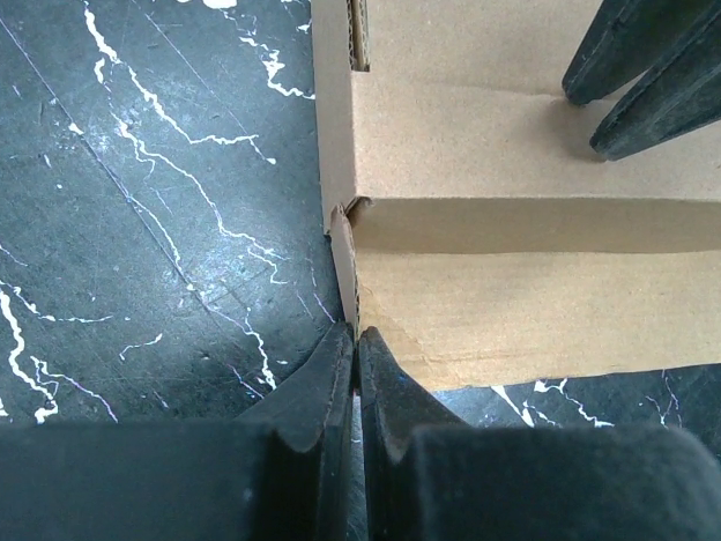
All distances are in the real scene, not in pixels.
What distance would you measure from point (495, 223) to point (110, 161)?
11.6 centimetres

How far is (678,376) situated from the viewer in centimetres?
18.6

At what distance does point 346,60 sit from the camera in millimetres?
123

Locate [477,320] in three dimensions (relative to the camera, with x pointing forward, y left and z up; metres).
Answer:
(0.169, -0.040, -0.017)

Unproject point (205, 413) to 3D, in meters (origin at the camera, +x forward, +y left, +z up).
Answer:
(0.150, 0.047, -0.043)

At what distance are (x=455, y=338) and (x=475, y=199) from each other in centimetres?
6.0

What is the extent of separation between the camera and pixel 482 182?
12.1 centimetres

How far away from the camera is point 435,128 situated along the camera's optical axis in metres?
0.12

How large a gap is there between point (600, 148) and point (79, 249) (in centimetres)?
14.6

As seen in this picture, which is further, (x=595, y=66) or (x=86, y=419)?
(x=86, y=419)

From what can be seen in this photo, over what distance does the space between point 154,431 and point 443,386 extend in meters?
0.14

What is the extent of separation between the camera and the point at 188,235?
154mm

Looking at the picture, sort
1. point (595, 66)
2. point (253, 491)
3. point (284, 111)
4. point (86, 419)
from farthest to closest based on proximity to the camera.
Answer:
point (284, 111), point (86, 419), point (595, 66), point (253, 491)

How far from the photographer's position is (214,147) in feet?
0.52

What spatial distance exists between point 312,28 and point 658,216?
125 mm

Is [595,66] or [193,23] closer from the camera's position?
[595,66]

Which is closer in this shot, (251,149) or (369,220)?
(369,220)

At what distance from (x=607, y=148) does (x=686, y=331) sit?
0.357ft

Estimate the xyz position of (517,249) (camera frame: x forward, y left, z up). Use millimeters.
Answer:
(170, -53, 7)

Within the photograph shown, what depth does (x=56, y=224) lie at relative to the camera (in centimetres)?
14.7

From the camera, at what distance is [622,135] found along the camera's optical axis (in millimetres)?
112

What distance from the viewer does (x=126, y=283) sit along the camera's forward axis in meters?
0.15

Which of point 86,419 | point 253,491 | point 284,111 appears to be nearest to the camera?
point 253,491
